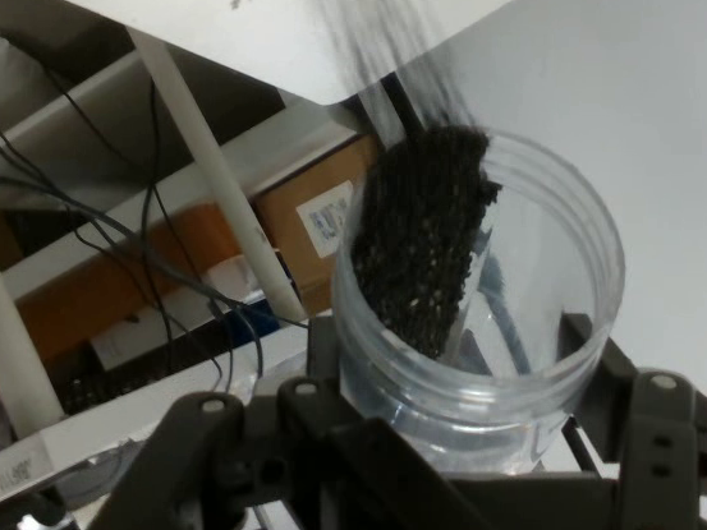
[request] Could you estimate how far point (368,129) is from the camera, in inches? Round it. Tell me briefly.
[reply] Point (368,129) appears at a camera distance of 47 in.
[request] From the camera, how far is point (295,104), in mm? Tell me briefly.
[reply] The range from the camera to point (295,104) is 1086 mm.
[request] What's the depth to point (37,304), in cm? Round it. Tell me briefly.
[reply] From where the picture was taken, point (37,304) is about 125 cm away.
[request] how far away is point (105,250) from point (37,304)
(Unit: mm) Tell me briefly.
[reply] The distance separating point (37,304) and point (105,250) is roughly 175 mm.
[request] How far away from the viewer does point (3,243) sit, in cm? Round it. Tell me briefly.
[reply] In camera coordinates, point (3,243) has a depth of 153 cm.
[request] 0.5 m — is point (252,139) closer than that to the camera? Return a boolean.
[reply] False
